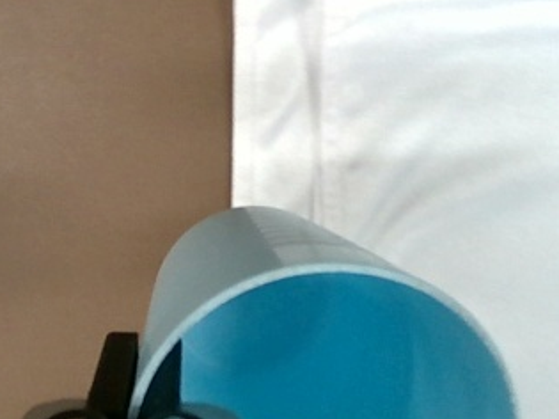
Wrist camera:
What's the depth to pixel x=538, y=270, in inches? Close to 15.6 inches.
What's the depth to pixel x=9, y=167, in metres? Looks like 0.336 metres.
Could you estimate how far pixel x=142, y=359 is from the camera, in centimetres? The camera is 14.6 centimetres from pixel x=142, y=359.
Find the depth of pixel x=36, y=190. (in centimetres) I'd say 34.1 centimetres.
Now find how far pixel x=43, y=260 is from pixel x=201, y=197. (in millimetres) Roughly 88 millimetres.
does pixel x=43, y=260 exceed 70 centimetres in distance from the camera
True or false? False.
